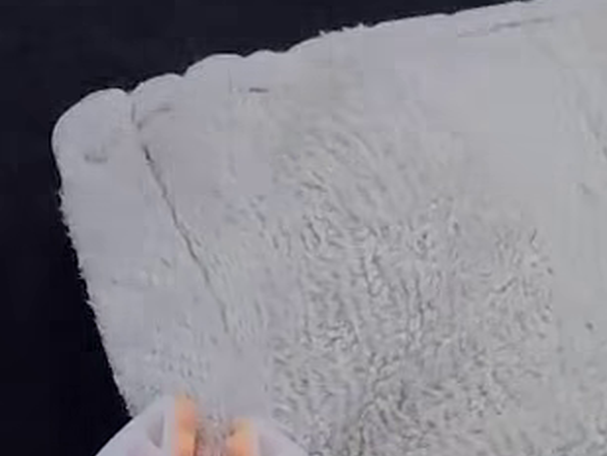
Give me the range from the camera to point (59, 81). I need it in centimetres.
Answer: It's about 18.6 centimetres away.
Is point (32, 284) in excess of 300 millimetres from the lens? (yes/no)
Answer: no
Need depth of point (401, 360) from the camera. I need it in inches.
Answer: It's 5.5 inches away.
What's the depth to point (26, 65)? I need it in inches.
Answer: It's about 7.4 inches away.
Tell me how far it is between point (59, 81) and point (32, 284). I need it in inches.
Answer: The distance is about 1.5 inches.
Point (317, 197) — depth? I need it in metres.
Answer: It's roughly 0.147 metres from the lens.
